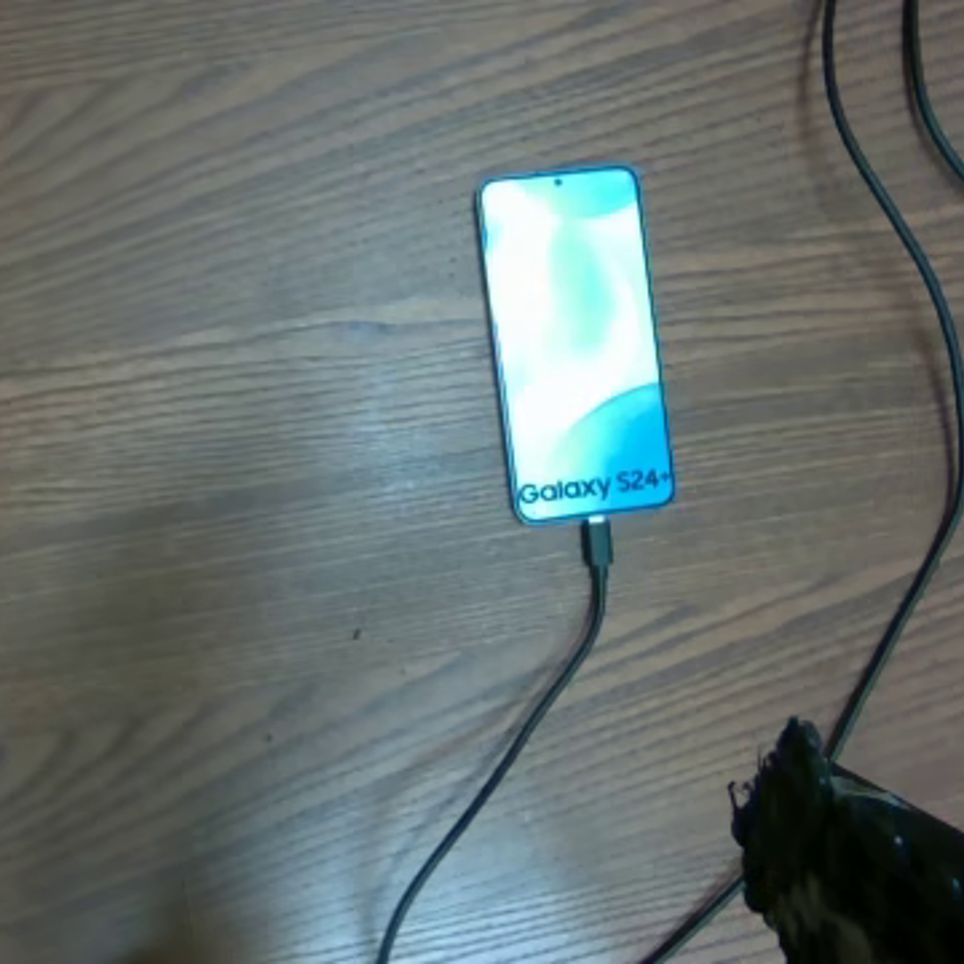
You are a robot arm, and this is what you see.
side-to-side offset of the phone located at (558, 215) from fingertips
right: 9.2 cm
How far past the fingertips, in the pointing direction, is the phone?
~33.9 cm
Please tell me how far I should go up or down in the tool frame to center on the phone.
up: 0.8 cm
